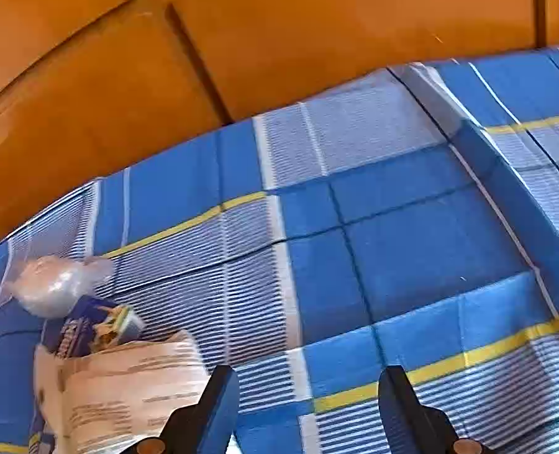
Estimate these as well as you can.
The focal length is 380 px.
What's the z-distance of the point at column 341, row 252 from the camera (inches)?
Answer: around 8.5 in
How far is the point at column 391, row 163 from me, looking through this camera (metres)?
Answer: around 0.253 m
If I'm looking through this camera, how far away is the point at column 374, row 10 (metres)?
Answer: around 0.316 m
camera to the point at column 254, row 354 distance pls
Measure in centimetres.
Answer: around 18.6 cm
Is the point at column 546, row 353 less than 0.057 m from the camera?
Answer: no
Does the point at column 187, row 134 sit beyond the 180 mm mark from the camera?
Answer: yes
